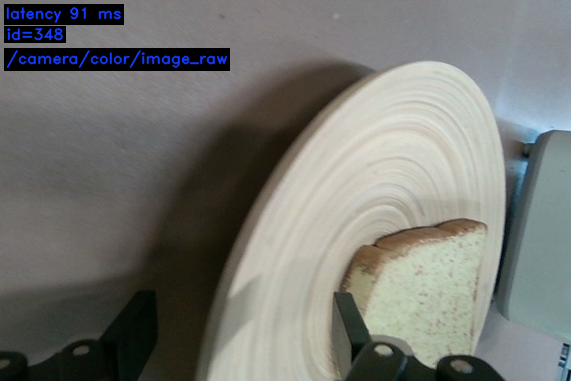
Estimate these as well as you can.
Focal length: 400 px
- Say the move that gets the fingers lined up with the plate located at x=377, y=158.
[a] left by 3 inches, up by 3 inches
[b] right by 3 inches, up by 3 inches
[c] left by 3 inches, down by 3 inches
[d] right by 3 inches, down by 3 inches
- [b] right by 3 inches, up by 3 inches
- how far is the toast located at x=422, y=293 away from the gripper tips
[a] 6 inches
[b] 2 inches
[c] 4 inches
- [a] 6 inches
